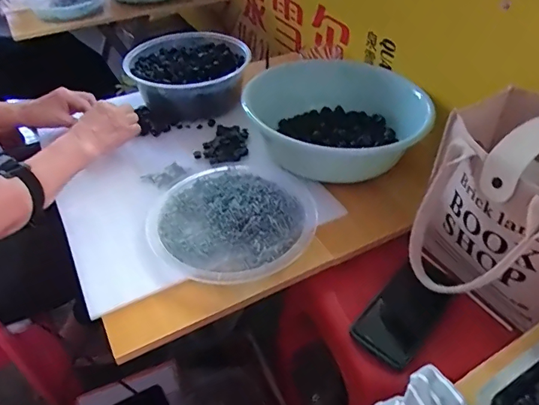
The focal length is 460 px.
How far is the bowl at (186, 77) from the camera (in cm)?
89.1
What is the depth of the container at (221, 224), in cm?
65.7
